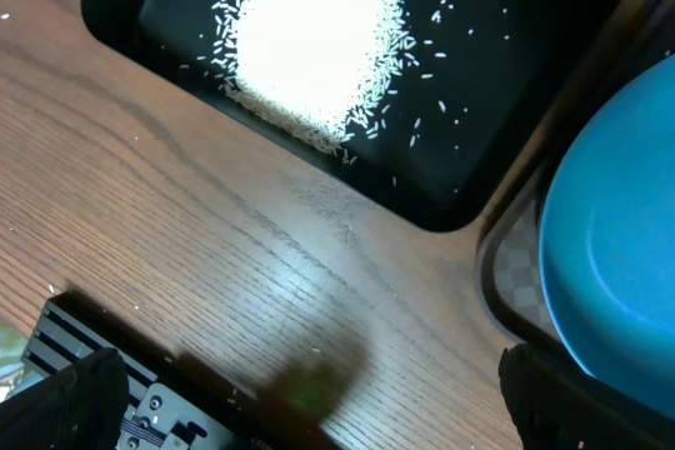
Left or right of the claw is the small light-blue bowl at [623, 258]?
Right, that's it.
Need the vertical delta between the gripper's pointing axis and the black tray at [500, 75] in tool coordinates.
4.7 cm up relative to the gripper axis.
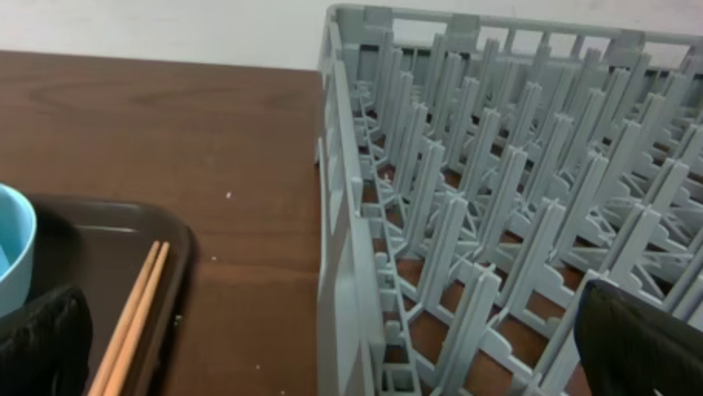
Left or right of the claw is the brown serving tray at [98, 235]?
Left, that's it.
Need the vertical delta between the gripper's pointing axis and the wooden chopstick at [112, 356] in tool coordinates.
13.3 cm down relative to the gripper axis.
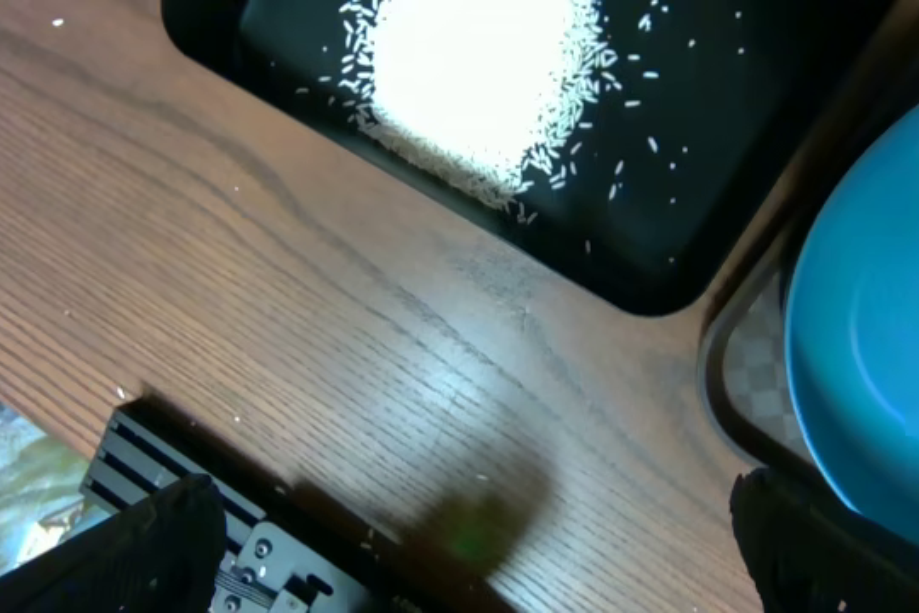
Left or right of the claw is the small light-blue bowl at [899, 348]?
Right, that's it.
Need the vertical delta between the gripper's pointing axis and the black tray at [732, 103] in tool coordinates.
4.7 cm up relative to the gripper axis.
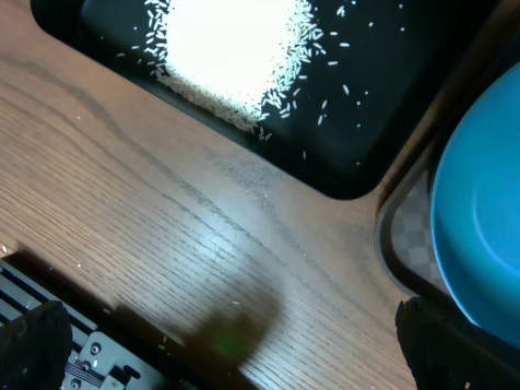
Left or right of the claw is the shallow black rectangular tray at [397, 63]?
Right, that's it.
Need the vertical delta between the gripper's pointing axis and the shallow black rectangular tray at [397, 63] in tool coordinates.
4.6 cm up relative to the gripper axis.
